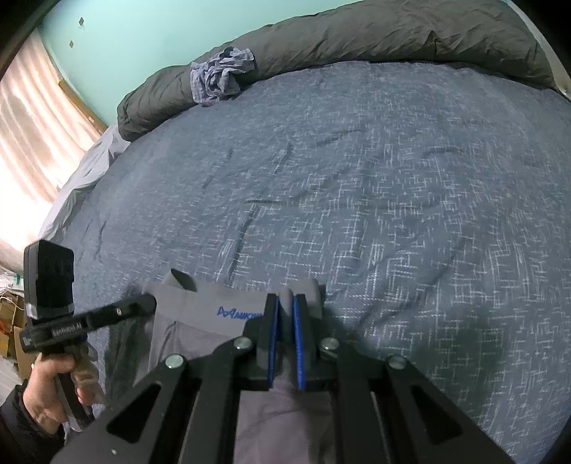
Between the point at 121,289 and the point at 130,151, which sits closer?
the point at 121,289

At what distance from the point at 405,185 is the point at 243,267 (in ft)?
0.566

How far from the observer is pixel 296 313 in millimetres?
104

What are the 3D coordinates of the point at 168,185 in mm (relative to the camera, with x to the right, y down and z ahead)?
(-218, -112, 362)

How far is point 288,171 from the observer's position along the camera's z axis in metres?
0.253

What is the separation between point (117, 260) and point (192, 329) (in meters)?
0.254

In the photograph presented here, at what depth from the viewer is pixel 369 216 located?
18.1 centimetres

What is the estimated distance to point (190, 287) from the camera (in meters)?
0.197

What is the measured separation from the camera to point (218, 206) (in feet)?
0.867

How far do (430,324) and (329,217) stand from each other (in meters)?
0.125

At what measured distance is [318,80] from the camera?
413 mm

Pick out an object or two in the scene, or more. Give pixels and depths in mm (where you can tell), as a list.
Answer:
- dark duvet [357,39]
- bed [357,178]: 209 mm
- grey garment [200,321]: 168 mm

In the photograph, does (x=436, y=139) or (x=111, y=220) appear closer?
(x=436, y=139)

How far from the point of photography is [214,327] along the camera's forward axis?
0.526 feet

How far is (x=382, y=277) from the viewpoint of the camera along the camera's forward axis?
0.146 meters

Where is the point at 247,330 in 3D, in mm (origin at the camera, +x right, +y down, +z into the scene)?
(-17, 39, 95)

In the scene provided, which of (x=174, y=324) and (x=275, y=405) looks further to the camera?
(x=174, y=324)

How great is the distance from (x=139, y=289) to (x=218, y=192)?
16.9 centimetres
